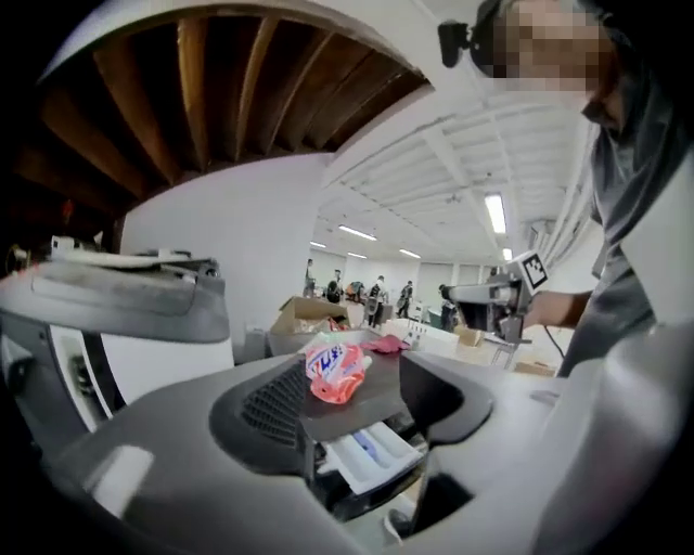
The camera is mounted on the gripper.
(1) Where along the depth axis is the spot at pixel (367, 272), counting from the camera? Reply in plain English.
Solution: Maybe 5.22m.
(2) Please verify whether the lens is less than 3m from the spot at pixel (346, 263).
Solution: no
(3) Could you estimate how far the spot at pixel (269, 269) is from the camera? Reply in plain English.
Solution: Roughly 1.46m.
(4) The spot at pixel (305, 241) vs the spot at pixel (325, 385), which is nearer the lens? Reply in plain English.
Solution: Going with the spot at pixel (325, 385).
